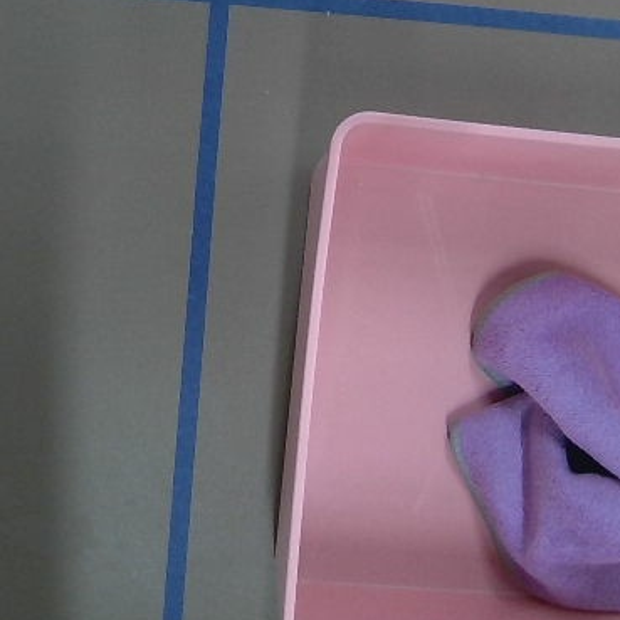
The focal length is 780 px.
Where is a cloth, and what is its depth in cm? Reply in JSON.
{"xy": [598, 447], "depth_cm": 34.8}
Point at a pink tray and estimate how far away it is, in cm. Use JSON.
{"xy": [365, 387], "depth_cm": 41.3}
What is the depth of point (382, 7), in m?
0.411
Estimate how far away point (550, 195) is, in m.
0.417
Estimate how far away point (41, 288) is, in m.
0.405
